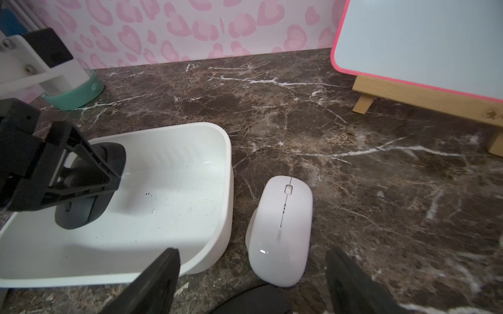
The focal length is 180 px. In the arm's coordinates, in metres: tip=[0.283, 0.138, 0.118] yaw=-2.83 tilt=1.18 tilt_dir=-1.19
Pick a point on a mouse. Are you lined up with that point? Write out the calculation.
Mouse: at (278, 231)
Where the gripper would land if it went straight down: (267, 283)
Gap right in the picture ≈ 0.015 m
Gap up in the picture ≈ 0.037 m
Picture right, in the arm's axes = (cos(yaw), sin(yaw)) = (cos(-2.83), sin(-2.83)) = (-0.952, -0.307)
Picture up, in the arm's axes = (-sin(yaw), cos(yaw)) = (0.307, -0.952)
Move = gap right × picture right + gap up × picture up = 0.015 × (-0.952, -0.307) + 0.037 × (0.307, -0.952) = (-0.003, -0.040) m
Goal = tip + move = (0.283, 0.138) + (-0.003, -0.040) = (0.280, 0.098) m
Distance to move = √((-0.003)² + (-0.040)²) = 0.040 m
Lined up (within 0.02 m)? 0.040 ≥ 0.02, so no
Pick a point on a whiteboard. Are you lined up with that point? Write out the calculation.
Whiteboard: at (432, 43)
Where the gripper would land if it went straight down: (267, 283)
Gap right in the picture ≈ 0.214 m
Gap up in the picture ≈ 0.206 m
Picture right, in the arm's axes = (cos(yaw), sin(yaw)) = (cos(-2.83), sin(-2.83)) = (-0.952, -0.307)
Picture up, in the arm's axes = (-sin(yaw), cos(yaw)) = (0.307, -0.952)
Move = gap right × picture right + gap up × picture up = 0.214 × (-0.952, -0.307) + 0.206 × (0.307, -0.952) = (-0.140, -0.262) m
Goal = tip + move = (0.283, 0.138) + (-0.140, -0.262) = (0.143, -0.124) m
Distance to move = √((-0.140)² + (-0.262)²) = 0.297 m
Lined up (within 0.02 m)? 0.297 ≥ 0.02, so no
